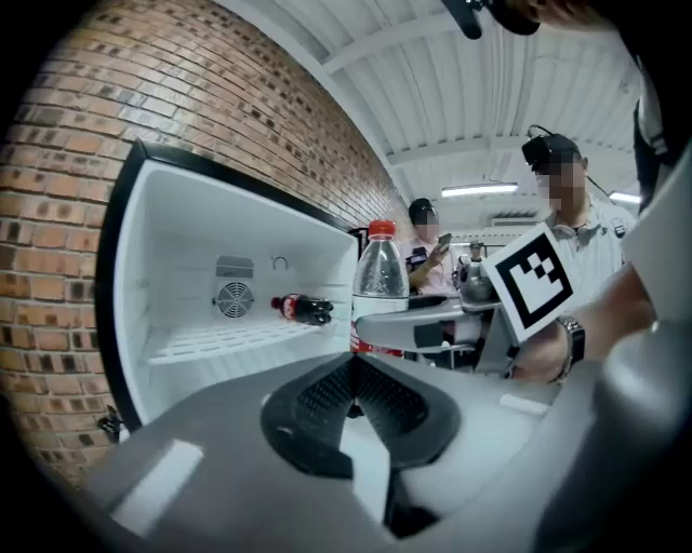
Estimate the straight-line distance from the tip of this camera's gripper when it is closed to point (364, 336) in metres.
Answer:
0.037

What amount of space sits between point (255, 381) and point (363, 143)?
5.670 ft

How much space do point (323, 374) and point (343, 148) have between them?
130.7 centimetres

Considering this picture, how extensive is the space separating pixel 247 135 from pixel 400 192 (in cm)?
224.9

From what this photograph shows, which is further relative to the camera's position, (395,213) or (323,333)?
(395,213)

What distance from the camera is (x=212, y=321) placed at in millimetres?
274

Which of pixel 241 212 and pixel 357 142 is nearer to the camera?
pixel 241 212

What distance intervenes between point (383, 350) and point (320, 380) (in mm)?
86

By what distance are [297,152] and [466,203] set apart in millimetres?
3715

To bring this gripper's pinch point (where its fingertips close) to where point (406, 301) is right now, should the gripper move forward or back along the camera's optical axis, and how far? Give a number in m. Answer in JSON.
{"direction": "forward", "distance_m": 0.052}

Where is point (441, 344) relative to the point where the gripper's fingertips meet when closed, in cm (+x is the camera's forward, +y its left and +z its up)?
(0.5, -6.5, -0.3)

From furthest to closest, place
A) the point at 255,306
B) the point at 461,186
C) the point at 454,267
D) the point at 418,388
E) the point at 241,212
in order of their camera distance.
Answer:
the point at 461,186, the point at 454,267, the point at 255,306, the point at 241,212, the point at 418,388

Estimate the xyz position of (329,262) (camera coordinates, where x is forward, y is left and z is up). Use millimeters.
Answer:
(399, 52, 28)

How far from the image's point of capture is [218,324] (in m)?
0.279

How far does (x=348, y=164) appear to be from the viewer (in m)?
1.045

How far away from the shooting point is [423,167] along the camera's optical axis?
212.8cm

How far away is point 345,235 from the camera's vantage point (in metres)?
0.343

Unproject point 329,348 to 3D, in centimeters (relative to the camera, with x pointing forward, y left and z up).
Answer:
(38.3, 5.2, -18.5)

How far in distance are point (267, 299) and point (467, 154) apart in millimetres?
2589

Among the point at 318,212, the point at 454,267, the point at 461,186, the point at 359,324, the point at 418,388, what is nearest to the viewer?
the point at 418,388

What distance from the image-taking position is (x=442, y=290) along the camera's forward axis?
0.955m

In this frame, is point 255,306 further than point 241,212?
Yes

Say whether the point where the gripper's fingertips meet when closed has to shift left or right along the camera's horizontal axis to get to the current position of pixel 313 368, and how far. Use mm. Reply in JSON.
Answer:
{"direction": "left", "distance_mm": 29}

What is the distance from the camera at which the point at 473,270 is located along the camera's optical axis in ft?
0.477

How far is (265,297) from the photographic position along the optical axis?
387 mm

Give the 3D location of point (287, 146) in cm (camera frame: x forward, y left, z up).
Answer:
(60.4, 28.8, 58.5)

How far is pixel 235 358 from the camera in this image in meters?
0.314
